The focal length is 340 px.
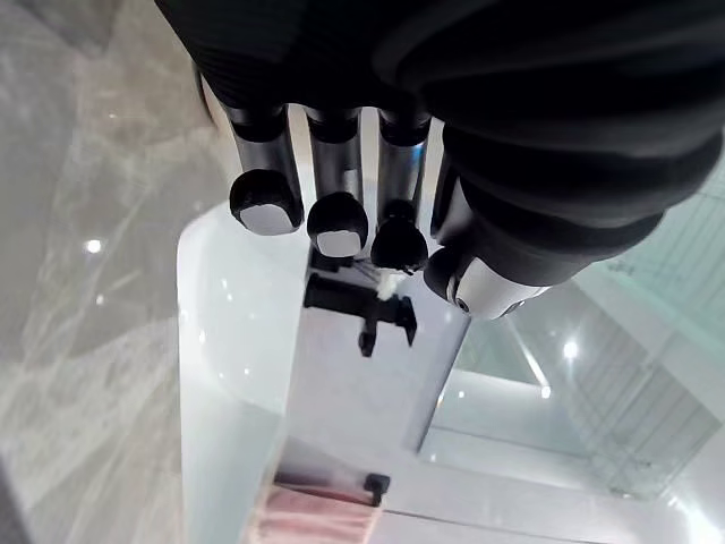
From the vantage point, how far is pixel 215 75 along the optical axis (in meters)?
0.072

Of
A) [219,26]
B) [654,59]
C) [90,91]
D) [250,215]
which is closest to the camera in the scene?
[654,59]

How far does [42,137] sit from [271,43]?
0.388 ft

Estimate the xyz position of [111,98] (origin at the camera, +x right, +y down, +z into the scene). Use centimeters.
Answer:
(-12.0, -8.4, 15.5)

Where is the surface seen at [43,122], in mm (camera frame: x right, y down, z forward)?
(-119, -58, 121)

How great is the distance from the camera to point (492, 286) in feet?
0.267

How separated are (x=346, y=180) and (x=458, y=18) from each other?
0.078 meters

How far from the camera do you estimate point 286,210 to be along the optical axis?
10.2 cm

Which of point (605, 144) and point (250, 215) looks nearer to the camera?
point (605, 144)

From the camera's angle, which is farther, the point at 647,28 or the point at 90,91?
the point at 90,91

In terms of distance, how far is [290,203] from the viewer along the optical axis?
0.343 feet

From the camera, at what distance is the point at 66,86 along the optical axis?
0.411 feet

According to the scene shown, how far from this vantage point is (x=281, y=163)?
105mm

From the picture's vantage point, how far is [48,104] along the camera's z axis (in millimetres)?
121

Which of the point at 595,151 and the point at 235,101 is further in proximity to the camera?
the point at 235,101

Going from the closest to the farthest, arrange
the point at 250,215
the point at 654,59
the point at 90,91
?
the point at 654,59
the point at 250,215
the point at 90,91

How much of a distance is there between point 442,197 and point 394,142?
2.9 cm

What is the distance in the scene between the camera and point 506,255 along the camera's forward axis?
68 millimetres

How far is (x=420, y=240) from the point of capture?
0.397 ft

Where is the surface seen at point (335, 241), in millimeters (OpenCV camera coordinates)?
(-12, -13, 114)

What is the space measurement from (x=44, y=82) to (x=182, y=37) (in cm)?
9.7
